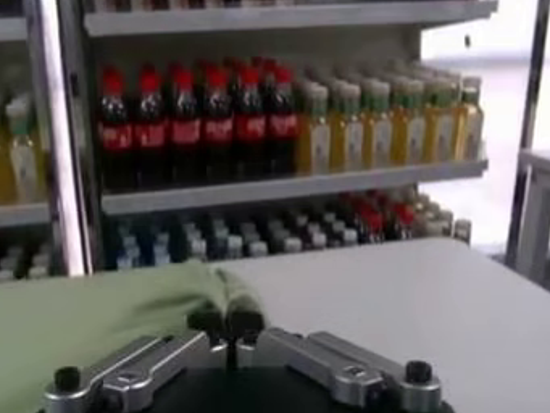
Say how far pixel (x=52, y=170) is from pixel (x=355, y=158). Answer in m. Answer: Somewhere around 0.647 metres.
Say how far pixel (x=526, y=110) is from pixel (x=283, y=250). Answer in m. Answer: Somewhere around 0.591 metres.
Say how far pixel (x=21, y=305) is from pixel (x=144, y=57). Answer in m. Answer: Somewhere around 0.953 metres.
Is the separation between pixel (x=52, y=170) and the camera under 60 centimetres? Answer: Nope
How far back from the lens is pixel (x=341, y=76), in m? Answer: Close to 1.332 metres.
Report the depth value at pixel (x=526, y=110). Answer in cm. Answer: Pixel (x=526, y=110) sits about 118.2 centimetres away.
